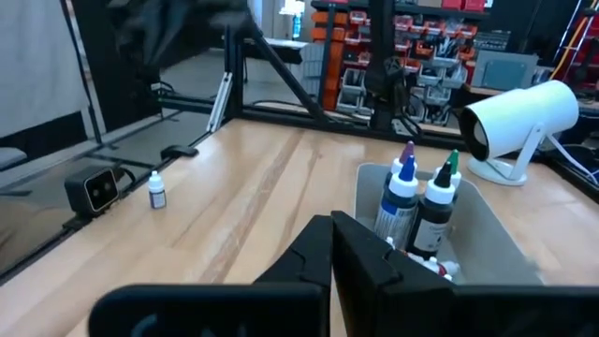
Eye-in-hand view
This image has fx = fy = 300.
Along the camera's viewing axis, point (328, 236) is 83 mm out.
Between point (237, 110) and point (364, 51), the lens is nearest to point (237, 110).
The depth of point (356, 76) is 2431 mm.
